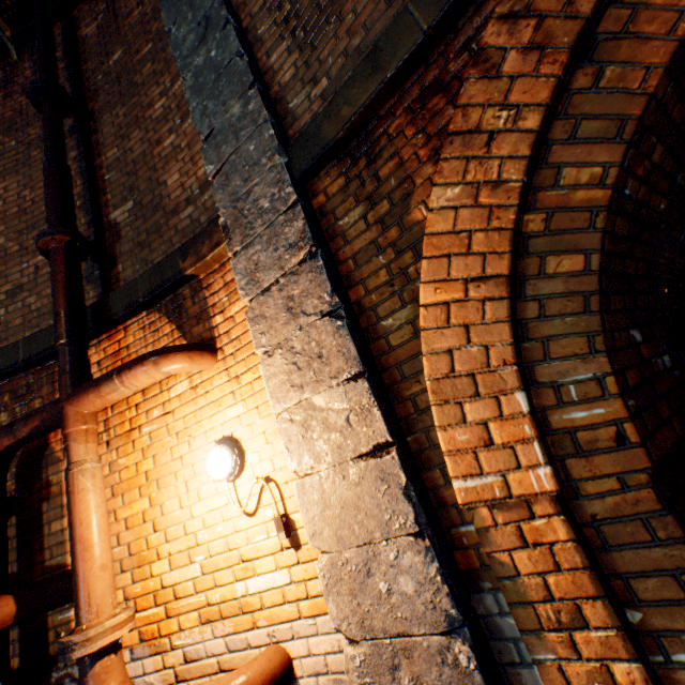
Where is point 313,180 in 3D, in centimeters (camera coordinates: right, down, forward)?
(-20, -111, 235)

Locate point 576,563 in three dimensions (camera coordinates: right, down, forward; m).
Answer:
(0.86, 0.81, 1.26)

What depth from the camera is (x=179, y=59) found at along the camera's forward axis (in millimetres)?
3117

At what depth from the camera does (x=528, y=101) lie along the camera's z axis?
55.2 inches

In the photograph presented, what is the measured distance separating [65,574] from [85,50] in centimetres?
588

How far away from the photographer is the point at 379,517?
1637mm

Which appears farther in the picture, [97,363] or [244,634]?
[97,363]

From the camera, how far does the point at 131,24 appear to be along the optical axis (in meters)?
4.08

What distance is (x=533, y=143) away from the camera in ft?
4.60

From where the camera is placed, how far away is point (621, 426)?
1299 millimetres

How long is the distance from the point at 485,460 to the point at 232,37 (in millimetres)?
3492

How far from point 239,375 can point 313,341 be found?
0.83 m

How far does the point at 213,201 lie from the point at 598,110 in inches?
104

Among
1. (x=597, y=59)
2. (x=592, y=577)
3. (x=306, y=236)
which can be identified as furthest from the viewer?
(x=306, y=236)

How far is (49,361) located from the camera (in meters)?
3.23

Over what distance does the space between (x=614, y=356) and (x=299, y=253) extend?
1655 millimetres

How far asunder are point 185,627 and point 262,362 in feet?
6.12

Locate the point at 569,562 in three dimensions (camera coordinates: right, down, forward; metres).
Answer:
(0.84, 0.82, 1.27)

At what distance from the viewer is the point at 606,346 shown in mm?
1369

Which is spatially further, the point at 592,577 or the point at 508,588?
the point at 508,588

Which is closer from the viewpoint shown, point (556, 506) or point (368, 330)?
point (556, 506)

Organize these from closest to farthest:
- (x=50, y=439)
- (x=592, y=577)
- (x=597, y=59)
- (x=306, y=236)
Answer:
1. (x=592, y=577)
2. (x=597, y=59)
3. (x=306, y=236)
4. (x=50, y=439)

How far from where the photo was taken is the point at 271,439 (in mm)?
2277
